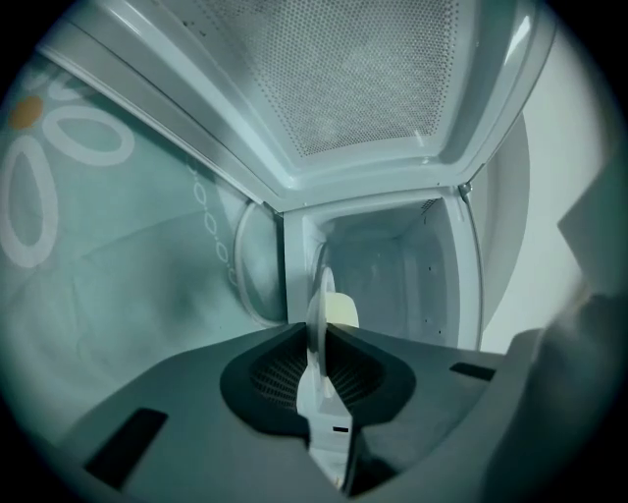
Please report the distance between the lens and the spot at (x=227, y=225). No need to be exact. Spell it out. five inches
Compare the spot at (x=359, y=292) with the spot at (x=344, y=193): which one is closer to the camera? the spot at (x=344, y=193)
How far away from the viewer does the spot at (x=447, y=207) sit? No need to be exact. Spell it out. five inches
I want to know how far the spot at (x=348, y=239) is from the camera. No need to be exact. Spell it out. fifteen inches
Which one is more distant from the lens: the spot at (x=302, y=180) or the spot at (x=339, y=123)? the spot at (x=302, y=180)
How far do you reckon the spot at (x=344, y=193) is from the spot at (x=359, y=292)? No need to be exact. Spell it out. twelve inches
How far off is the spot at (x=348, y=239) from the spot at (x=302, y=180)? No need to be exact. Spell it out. eleven inches
